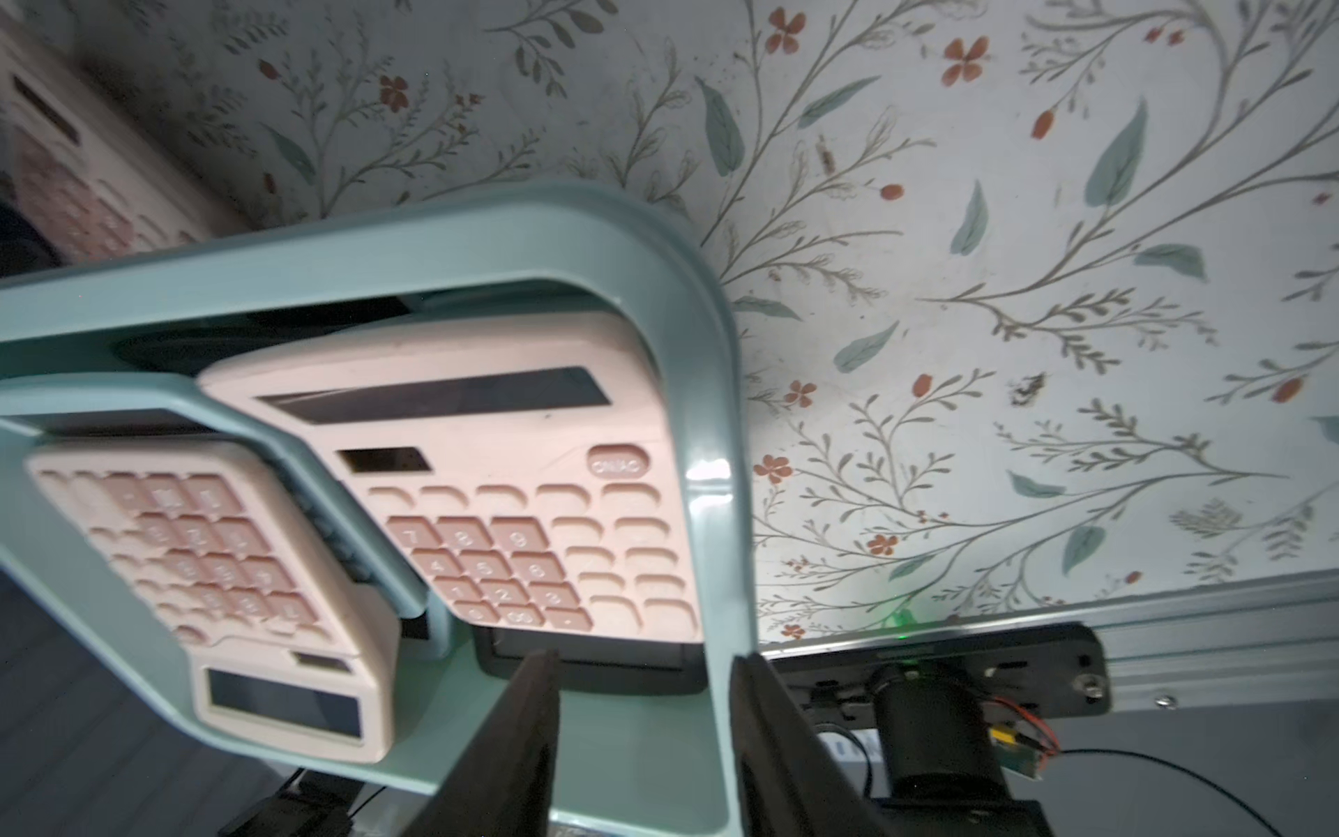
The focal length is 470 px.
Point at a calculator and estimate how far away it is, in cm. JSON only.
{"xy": [183, 510], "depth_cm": 16.5}
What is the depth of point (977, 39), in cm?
16.9
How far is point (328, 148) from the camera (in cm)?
23.6
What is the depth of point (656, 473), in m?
0.129
